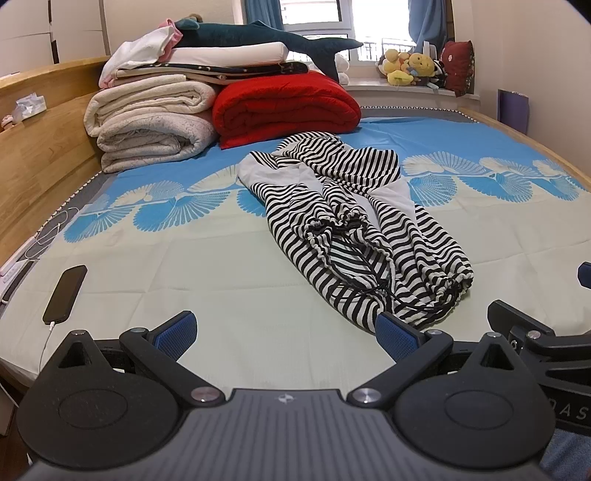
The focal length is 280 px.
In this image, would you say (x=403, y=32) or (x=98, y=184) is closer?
(x=98, y=184)

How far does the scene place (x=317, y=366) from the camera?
301mm

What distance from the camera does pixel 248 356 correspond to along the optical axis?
32.1cm

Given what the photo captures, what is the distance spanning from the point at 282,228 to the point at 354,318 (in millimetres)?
224

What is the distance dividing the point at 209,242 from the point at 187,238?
58 millimetres

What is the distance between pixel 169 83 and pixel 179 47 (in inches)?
9.01

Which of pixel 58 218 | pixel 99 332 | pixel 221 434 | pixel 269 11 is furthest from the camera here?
pixel 269 11

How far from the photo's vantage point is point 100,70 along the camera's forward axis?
3.256 ft

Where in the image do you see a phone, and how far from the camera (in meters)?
(65, 289), 0.443 meters

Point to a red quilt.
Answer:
[284, 107]

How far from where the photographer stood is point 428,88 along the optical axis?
129.7 centimetres

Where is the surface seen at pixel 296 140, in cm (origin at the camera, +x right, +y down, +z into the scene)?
(2.5, -36.3, 88.1)

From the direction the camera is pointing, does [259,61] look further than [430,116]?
No

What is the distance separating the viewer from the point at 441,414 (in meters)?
0.047

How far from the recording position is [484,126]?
3.482ft

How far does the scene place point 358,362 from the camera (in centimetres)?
29.9

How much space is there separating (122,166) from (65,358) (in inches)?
48.20

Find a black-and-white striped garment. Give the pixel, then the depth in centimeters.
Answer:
[355,222], 47.0 centimeters

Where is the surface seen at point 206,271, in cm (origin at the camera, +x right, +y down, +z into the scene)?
(-14.4, 4.0, 46.1)

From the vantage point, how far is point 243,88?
2.983ft
